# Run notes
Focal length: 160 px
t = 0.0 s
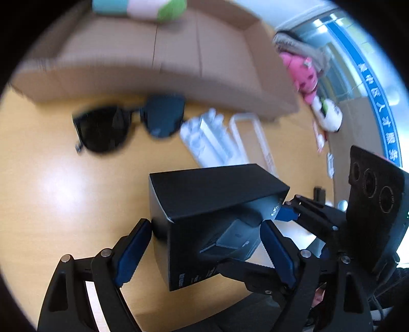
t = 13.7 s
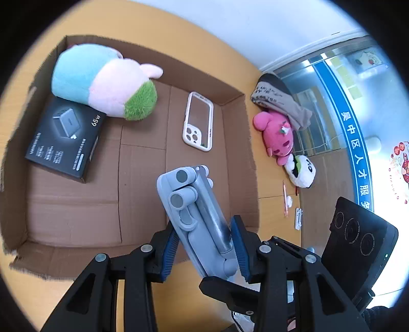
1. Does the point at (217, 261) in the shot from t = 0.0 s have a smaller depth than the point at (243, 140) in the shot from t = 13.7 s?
Yes.
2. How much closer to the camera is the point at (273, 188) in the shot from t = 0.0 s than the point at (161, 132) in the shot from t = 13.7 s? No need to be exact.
16 cm.
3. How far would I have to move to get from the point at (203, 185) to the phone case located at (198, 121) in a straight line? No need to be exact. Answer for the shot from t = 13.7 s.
About 24 cm.
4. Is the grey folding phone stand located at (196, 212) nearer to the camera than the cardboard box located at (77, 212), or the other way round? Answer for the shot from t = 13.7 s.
The grey folding phone stand.
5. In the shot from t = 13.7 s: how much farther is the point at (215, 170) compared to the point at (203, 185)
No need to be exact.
About 21 cm.
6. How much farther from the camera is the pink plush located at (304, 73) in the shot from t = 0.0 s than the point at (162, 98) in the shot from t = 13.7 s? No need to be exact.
9 cm.
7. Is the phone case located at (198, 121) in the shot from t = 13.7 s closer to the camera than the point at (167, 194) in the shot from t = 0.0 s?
No.
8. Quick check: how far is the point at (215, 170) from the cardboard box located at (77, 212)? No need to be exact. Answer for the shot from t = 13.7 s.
About 26 cm.
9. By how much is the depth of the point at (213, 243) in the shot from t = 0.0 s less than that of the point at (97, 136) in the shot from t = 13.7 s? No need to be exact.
8 cm.
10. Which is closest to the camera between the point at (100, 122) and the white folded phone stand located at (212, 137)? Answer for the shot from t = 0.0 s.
The point at (100, 122).
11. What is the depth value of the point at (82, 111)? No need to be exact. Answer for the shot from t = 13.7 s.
About 15 cm.
